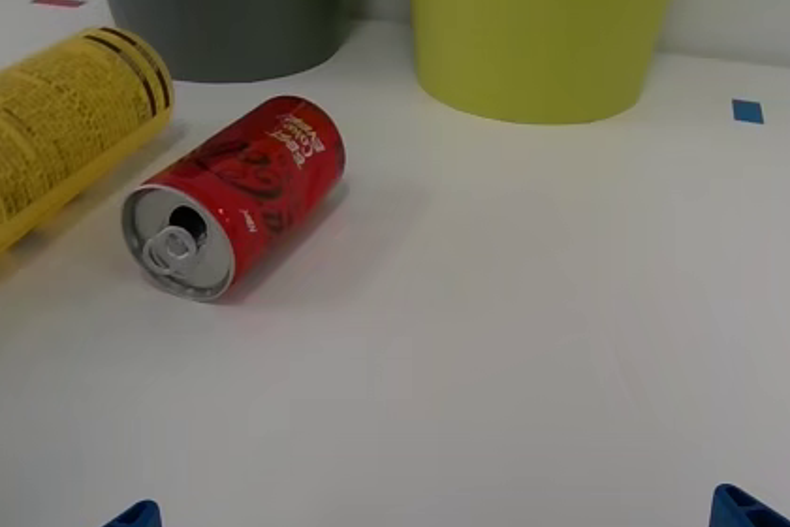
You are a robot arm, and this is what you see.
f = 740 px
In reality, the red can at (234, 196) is 2.1in wide.
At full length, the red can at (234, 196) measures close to 4.3in.
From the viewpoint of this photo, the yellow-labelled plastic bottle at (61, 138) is 12.9in away.
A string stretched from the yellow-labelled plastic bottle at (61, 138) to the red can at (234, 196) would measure 4.0in.
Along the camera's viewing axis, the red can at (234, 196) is 11.4in out.
